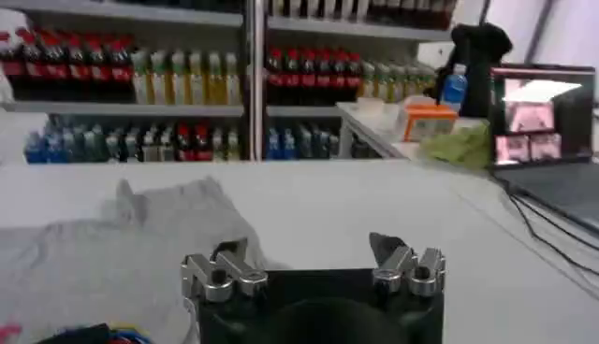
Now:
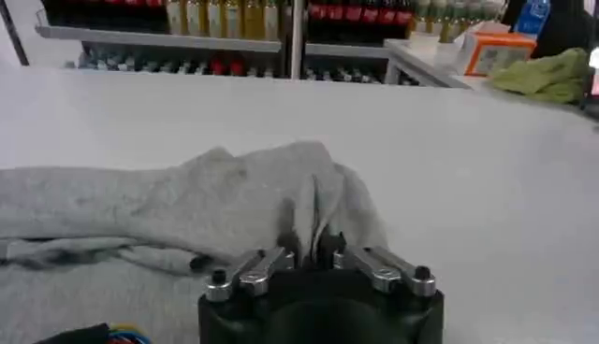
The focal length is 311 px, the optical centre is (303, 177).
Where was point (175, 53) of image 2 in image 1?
[142, 119]
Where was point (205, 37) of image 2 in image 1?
[170, 106]
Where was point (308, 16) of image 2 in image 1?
[267, 85]
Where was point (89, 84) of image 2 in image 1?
[59, 183]
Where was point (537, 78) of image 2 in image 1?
[457, 148]
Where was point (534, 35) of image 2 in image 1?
[458, 104]
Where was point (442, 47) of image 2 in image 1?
[387, 108]
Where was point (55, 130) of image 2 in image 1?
[28, 242]
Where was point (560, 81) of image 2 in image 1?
[475, 150]
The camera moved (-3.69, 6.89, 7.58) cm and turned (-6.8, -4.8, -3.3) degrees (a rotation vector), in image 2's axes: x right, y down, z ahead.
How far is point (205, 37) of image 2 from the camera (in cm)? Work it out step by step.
Same point in image 1: (170, 106)
Lens distortion: small
Without the rotation = (170, 106) rotated by (6.8, 4.8, 3.3) degrees = (201, 62)
Parallax in y = 62 - 37 = 25 px
Pixels from centre = 62 - 177 = -115 px
Depth = (focal length * move down - pixels from centre * move ahead) / parallax = (311 * 6.89 - (-115) * 7.58) / 25 = (2142.79 - (-871.7)) / 25 = 3014.49 / 25 = 120.6 cm
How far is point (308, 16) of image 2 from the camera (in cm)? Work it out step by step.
Same point in image 1: (267, 85)
Lens distortion: small
Without the rotation = (267, 85) rotated by (6.8, 4.8, 3.3) degrees = (299, 43)
Parallax in y = 43 - 16 = 27 px
Pixels from centre = 43 - 177 = -134 px
Depth = (focal length * move down - pixels from centre * move ahead) / parallax = (311 * 6.89 - (-134) * 7.58) / 27 = (2142.79 - (-1015.72)) / 27 = 3158.51 / 27 = 117.0 cm
